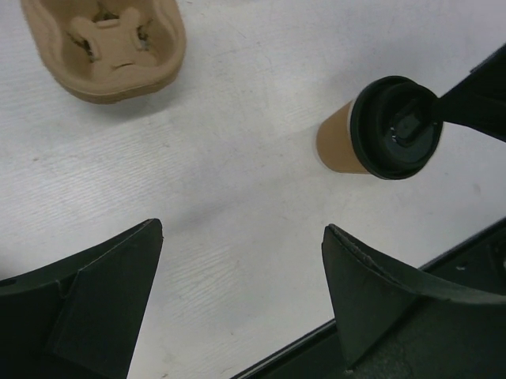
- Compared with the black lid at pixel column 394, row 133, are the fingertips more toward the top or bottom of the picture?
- Bottom.
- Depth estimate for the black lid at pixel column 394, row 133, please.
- 251 mm.
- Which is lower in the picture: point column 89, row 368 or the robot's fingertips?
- Point column 89, row 368.
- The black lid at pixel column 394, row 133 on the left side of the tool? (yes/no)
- No.
